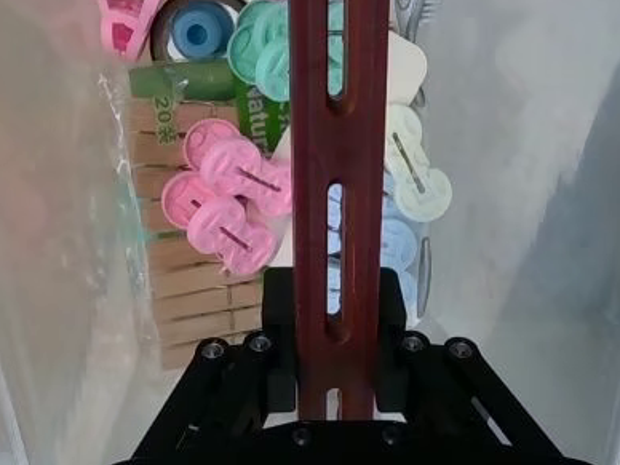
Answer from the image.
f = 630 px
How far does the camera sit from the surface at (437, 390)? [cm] Around 14.7 cm
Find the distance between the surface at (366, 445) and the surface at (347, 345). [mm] Around 37 mm
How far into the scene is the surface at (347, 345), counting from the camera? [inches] Around 6.2 in
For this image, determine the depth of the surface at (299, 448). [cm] Around 12.2 cm
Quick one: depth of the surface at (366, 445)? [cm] Around 12.2 cm
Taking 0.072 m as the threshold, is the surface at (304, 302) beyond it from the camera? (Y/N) Y
